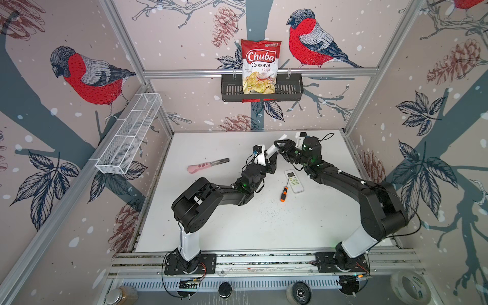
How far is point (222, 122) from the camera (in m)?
1.231
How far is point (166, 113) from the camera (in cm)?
116.7
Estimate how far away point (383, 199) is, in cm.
51.4
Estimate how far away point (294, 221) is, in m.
0.864
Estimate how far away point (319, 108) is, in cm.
115.8
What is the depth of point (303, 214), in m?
0.889
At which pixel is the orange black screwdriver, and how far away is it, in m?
(283, 197), 0.917 m
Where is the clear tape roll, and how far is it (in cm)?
(410, 287), 70.9 cm
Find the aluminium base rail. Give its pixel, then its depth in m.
(293, 264), 0.757 m
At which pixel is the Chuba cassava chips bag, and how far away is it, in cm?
(260, 58), 84.1 cm
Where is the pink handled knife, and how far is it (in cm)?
(195, 168), 102.3 cm
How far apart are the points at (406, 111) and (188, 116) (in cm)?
112.9
